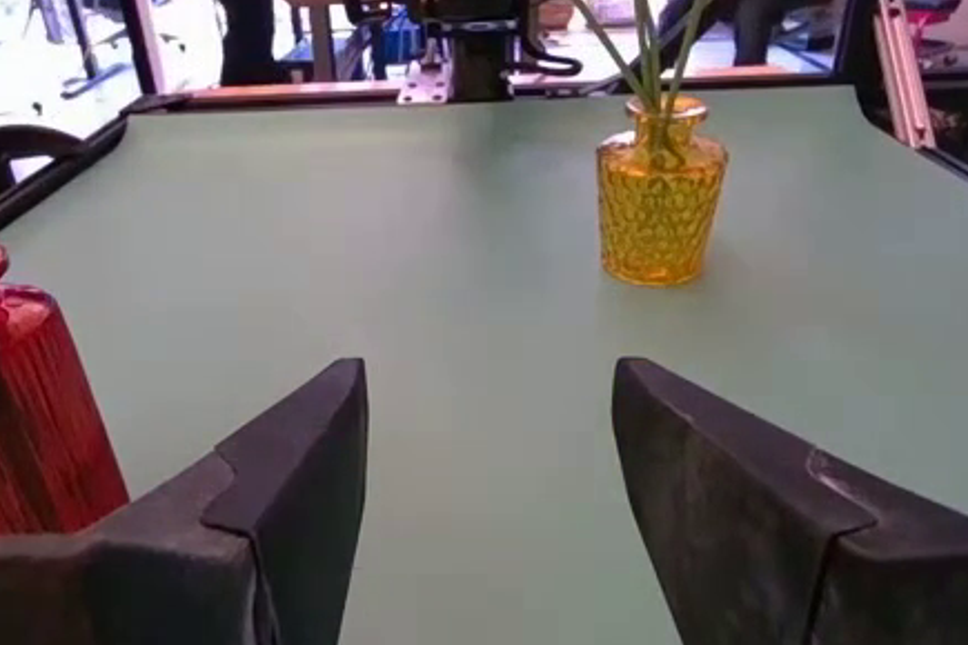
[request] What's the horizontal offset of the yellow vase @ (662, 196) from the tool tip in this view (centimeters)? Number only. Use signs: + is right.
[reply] 11.9
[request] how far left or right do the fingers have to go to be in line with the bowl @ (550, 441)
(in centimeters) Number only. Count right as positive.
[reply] not found
